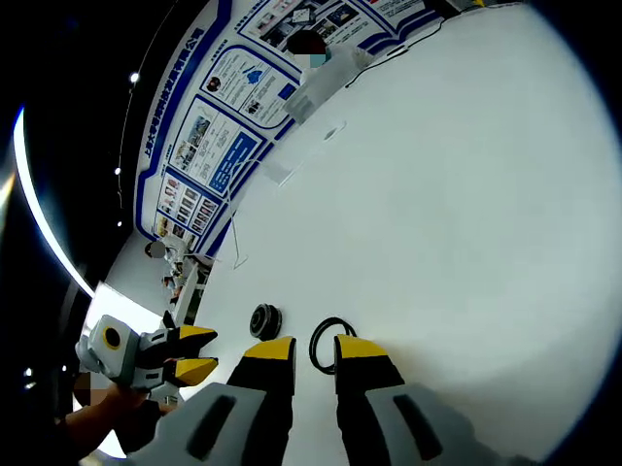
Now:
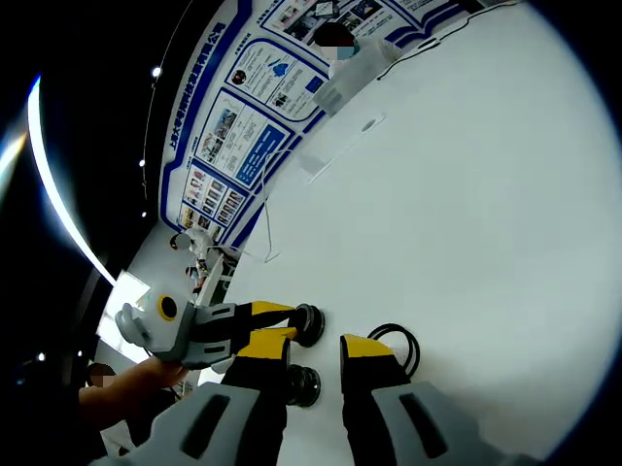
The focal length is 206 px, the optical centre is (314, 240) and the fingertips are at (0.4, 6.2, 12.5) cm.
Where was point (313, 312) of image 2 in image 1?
[270, 310]
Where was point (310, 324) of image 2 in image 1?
[267, 322]
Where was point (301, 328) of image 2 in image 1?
[260, 326]
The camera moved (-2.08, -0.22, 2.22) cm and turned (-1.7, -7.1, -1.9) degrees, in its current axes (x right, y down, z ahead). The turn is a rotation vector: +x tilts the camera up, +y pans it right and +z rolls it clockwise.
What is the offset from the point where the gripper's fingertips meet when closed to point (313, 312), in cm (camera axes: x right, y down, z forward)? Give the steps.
In image 1: (270, 310)
Lens distortion: too large to triangulate
Estimated depth: about 19.1 cm
Right of the camera: about -0.2 cm
Down from the camera: about 7.0 cm
From the fingertips = (right, down, depth) - fingertips = (-0.2, 7.0, 19.1) - (0.4, 6.2, 12.5) = (-0.6, 0.8, 6.6) cm
Between the fingers? no
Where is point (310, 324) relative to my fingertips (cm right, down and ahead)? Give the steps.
In image 1: (267, 322)
Lens distortion: too large to triangulate
Estimated depth: about 18.3 cm
Right of the camera: about -0.4 cm
Down from the camera: about 8.0 cm
From the fingertips = (right, down, depth) - fingertips = (-0.4, 8.0, 18.3) - (0.4, 6.2, 12.5) = (-0.8, 1.8, 5.8) cm
Between the fingers? no
